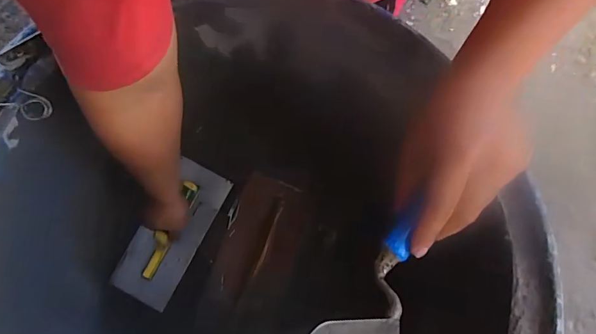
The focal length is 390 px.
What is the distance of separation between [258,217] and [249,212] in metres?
0.021

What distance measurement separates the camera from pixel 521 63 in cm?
32.6

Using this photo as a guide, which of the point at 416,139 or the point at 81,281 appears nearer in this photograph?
the point at 416,139

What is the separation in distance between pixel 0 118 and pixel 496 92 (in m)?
0.456

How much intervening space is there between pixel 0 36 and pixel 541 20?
1.558m

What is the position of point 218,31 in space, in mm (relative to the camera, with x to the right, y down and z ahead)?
(-103, -174, 496)

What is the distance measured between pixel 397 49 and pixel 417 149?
0.381 feet

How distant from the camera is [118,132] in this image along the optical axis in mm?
361

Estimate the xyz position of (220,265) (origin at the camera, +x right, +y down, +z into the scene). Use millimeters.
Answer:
(-149, 189, 733)

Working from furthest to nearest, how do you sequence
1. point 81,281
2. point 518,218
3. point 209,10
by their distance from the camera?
point 81,281
point 209,10
point 518,218

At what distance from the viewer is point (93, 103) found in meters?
0.329

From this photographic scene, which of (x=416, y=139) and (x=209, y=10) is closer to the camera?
(x=416, y=139)

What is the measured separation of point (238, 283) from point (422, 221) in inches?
19.33

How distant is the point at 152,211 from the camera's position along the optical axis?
544 millimetres

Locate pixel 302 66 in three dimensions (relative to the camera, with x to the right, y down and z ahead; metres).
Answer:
(0.006, -0.169, 0.663)

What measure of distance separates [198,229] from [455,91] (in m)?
0.545

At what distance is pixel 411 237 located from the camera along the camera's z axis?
338 mm

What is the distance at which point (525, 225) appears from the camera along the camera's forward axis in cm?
37.4

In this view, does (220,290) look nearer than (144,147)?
No

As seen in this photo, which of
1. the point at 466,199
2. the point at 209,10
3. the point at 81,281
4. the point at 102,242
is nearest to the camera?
the point at 466,199

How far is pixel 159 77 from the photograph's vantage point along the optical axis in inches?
13.41

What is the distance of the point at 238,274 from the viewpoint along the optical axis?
2.413ft

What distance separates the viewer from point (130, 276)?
0.703m
